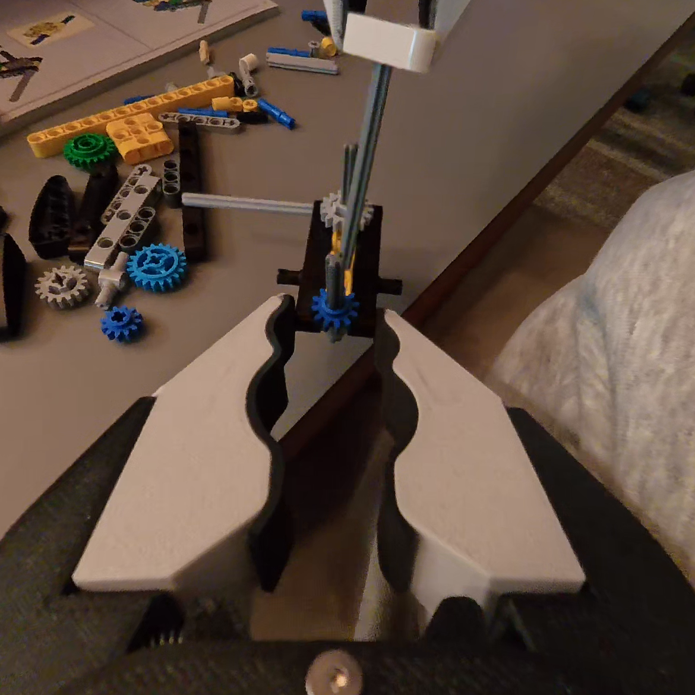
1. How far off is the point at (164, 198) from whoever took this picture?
Approx. 21.1 centimeters.
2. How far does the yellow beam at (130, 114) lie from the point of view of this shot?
Approx. 23.1 centimeters.
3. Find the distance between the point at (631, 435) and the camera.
Approx. 9.3 centimeters.
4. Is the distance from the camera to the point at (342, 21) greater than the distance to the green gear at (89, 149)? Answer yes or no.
No.
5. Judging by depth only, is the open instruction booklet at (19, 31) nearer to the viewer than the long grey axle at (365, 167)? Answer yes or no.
No.
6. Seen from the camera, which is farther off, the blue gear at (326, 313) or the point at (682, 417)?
The blue gear at (326, 313).
